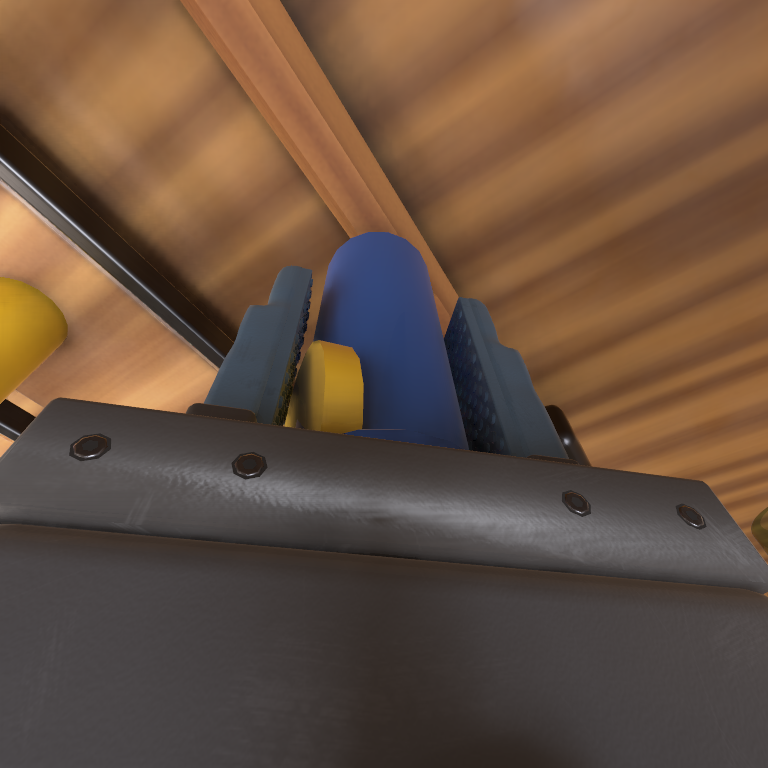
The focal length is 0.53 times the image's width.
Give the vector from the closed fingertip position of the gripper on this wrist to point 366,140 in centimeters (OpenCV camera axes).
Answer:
(-0.8, -9.2, 5.5)

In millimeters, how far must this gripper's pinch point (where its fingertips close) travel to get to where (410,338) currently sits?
42

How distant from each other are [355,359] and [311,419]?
16 millimetres

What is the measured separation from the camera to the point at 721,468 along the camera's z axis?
0.371 meters

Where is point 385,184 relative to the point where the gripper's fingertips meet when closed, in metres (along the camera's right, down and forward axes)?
(0.002, -0.069, 0.052)

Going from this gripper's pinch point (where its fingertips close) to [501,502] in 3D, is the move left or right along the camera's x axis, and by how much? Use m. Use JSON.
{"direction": "right", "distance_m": 0.019}

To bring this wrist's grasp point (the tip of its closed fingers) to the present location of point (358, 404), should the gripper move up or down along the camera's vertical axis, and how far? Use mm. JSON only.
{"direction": "down", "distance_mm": 31}

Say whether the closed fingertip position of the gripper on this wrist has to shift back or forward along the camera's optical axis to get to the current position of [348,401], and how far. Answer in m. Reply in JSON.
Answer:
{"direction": "back", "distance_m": 0.067}

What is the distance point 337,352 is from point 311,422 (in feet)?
0.053

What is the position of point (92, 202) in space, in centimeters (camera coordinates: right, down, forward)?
(-15.3, -9.5, 22.1)

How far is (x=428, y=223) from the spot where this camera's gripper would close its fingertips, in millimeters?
104

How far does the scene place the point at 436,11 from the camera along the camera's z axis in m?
0.176

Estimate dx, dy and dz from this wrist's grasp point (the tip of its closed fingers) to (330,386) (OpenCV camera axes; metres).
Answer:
(-0.010, 0.028, -0.067)

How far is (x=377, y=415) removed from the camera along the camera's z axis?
86mm

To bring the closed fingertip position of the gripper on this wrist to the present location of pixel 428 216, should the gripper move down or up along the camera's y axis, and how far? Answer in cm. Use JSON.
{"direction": "up", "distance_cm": 6.4}

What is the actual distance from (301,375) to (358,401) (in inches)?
1.28

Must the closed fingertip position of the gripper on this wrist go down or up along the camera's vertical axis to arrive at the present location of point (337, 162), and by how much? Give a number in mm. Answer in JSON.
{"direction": "up", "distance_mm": 71}

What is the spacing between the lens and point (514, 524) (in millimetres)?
61

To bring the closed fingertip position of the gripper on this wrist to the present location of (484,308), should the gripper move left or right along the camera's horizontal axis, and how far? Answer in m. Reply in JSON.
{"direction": "right", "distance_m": 0.035}

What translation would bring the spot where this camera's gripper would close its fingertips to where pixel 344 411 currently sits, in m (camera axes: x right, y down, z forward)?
(-0.007, 0.033, -0.069)
